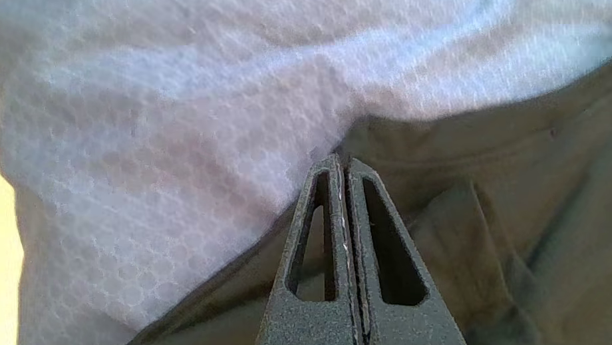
What depth would a depth sensor at the camera report for the sheet seen at x=176, y=72? Reply in plain English.
The range from the camera to the sheet seen at x=176, y=72 is 18.1 cm.
Of pixel x=473, y=270 and pixel x=6, y=303, which has the smaller depth? Reply in plain English.
Pixel x=473, y=270 and pixel x=6, y=303 differ in depth, and the closer of them is pixel x=473, y=270.
Length of the straight line joining the sheet seen at x=176, y=72 and pixel x=80, y=62? Reply in plain English.
The vector from the sheet seen at x=176, y=72 to pixel x=80, y=62 has a length of 4.0 cm.
What is the Euclidean distance between pixel x=167, y=6 and the garment seen at x=543, y=271? Reply in plain English.
The distance from pixel x=167, y=6 to the garment seen at x=543, y=271 is 19.5 cm.
what depth is the garment seen at x=543, y=271 at
Reply in plain English.
Relative to the camera, the garment seen at x=543, y=271 sits at a depth of 17.9 cm.
